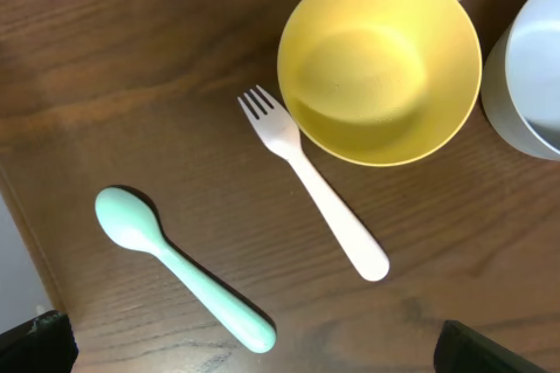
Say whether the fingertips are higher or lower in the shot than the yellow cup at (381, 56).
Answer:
lower
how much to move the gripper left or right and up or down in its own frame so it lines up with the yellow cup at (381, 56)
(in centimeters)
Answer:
9.1 centimeters to the right; 5.8 centimeters up
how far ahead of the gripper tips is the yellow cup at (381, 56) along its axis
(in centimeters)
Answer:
21.3 centimeters
